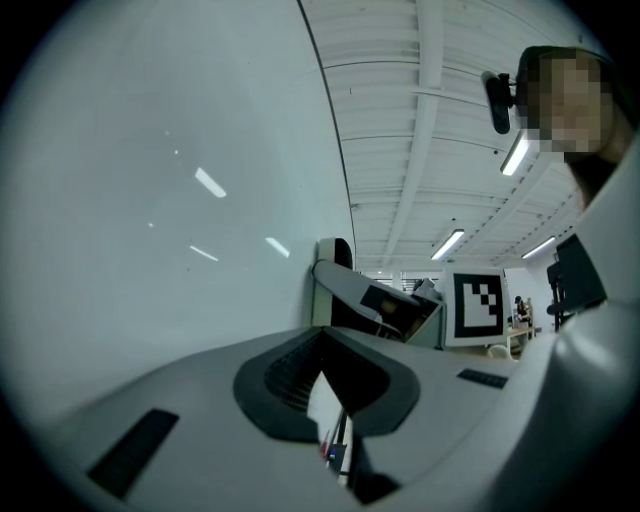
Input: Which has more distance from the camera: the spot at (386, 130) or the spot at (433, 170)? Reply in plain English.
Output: The spot at (433, 170), it's more distant.
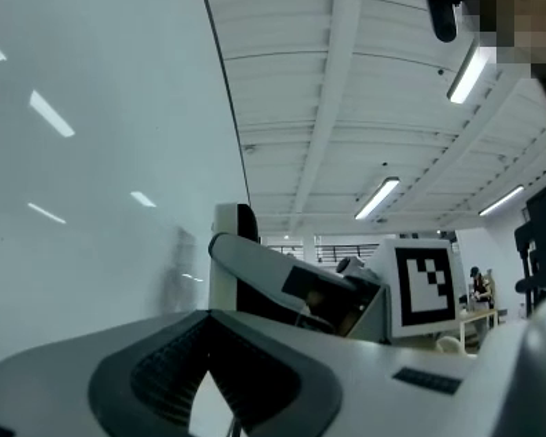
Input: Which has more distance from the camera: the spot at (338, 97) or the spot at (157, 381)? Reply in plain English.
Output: The spot at (338, 97), it's more distant.
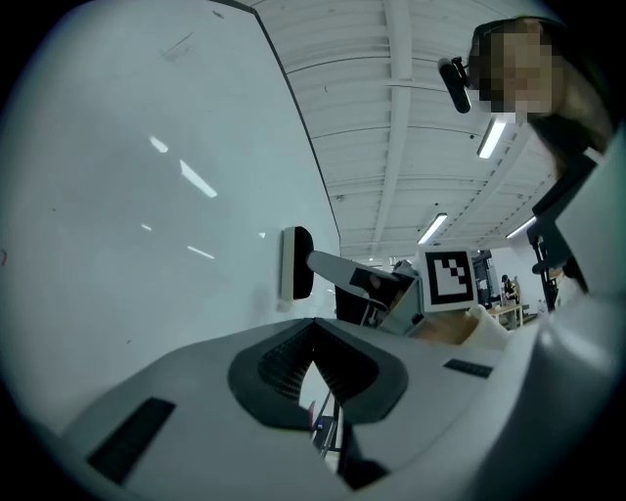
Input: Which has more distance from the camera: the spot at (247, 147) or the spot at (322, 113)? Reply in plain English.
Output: The spot at (322, 113), it's more distant.
